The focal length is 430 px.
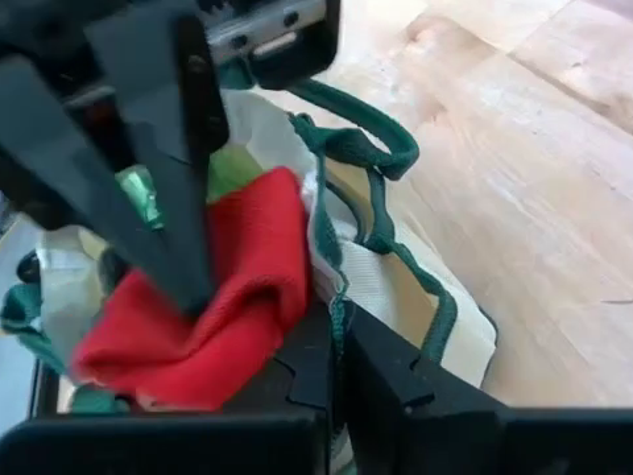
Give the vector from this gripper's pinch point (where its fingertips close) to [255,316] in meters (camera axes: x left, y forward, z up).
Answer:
(0.018, 0.000, 0.000)

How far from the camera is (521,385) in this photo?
0.19 meters

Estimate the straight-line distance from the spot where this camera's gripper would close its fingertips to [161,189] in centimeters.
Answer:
5.7

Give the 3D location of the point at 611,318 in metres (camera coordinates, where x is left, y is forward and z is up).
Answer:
(-0.121, 0.183, -0.034)

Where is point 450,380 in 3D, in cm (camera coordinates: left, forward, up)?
(-2.0, 6.6, -2.2)

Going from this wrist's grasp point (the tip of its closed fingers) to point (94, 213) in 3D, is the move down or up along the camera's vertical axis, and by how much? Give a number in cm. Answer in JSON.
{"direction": "up", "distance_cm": 2.7}

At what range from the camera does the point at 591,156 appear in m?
0.22

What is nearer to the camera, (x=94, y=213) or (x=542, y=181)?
(x=94, y=213)

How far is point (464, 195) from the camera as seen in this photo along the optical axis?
0.25m

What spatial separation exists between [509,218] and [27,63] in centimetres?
21.7

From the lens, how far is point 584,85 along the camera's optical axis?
0.777ft

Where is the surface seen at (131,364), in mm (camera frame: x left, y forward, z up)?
(49, 110, -34)

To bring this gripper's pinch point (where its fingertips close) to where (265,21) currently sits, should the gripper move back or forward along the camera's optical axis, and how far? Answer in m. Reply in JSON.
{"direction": "forward", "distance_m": 0.034}

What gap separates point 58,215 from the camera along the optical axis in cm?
13.1

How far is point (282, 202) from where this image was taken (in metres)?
0.13

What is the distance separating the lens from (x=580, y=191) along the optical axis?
213mm

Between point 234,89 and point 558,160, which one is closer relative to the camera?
point 234,89

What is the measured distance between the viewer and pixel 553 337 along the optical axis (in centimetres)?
19.2

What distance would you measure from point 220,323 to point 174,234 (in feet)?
0.09

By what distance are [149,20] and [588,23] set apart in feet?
0.82

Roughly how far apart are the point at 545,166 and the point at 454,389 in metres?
0.20

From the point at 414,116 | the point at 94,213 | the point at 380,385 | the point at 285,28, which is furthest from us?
the point at 414,116

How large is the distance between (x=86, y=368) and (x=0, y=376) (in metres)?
3.15

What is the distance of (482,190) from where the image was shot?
244 mm

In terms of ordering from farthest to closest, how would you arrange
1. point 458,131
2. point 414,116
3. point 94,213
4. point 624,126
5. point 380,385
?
1. point 414,116
2. point 458,131
3. point 624,126
4. point 94,213
5. point 380,385

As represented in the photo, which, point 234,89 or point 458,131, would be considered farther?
point 458,131

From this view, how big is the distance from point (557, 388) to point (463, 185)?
0.384 feet
